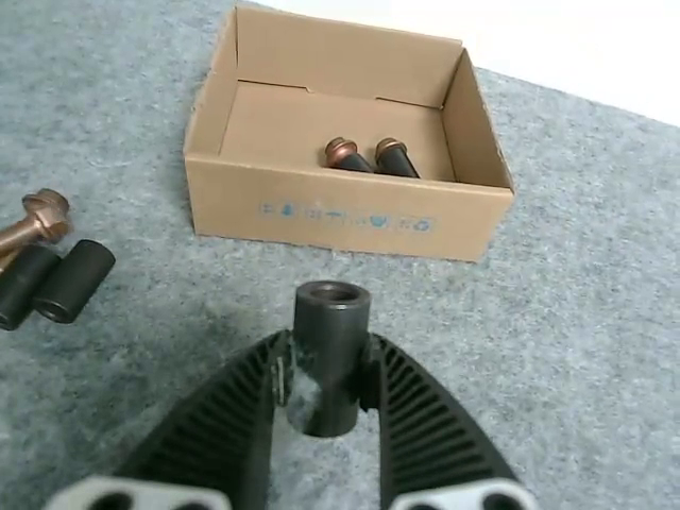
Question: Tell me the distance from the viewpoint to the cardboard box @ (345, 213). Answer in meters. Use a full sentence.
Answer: From where the picture was taken, the cardboard box @ (345, 213) is about 0.228 meters away.

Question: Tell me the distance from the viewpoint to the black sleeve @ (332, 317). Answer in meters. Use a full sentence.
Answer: From where the picture was taken, the black sleeve @ (332, 317) is about 0.117 meters away.

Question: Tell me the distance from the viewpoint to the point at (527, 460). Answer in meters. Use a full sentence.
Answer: From where the picture was taken, the point at (527, 460) is about 0.193 meters away.

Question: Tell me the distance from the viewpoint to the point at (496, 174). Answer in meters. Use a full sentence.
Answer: From where the picture was taken, the point at (496, 174) is about 0.244 meters away.

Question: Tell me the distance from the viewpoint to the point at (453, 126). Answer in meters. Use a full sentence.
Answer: From where the picture was taken, the point at (453, 126) is about 0.318 meters away.

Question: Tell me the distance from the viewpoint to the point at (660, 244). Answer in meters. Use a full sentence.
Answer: From where the picture was taken, the point at (660, 244) is about 0.296 meters away.

